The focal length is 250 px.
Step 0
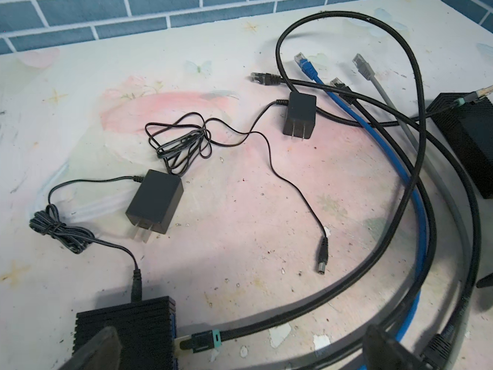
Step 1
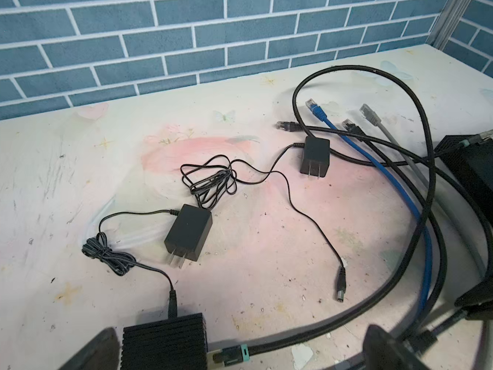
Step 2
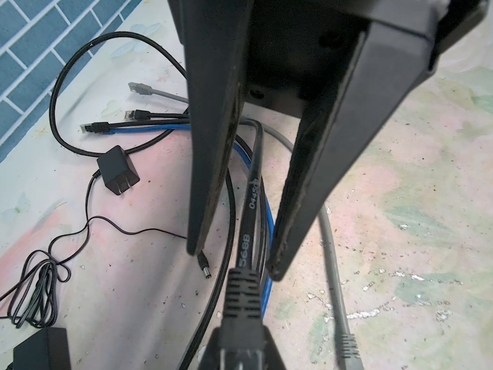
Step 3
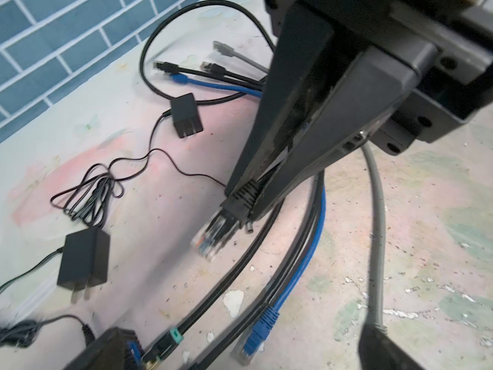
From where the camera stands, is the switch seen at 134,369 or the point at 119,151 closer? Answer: the switch seen at 134,369
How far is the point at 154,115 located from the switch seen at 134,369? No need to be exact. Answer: about 12 inches
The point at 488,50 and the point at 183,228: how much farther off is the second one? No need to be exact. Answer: about 7 inches
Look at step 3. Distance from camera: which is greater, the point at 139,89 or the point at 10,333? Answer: the point at 139,89
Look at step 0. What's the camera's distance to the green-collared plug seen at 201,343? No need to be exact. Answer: about 7 inches
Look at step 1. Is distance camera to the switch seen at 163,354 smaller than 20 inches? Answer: yep
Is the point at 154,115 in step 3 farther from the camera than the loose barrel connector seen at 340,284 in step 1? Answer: yep
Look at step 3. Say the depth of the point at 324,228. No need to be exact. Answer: about 9 inches
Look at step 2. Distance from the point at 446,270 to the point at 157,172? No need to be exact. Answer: about 12 inches
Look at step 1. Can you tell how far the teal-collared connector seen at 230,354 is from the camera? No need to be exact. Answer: about 8 inches
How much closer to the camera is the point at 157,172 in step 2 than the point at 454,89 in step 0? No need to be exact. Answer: 4 inches
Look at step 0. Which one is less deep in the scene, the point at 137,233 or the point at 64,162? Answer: the point at 137,233
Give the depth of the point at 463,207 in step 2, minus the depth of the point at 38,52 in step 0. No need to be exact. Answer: -6 inches
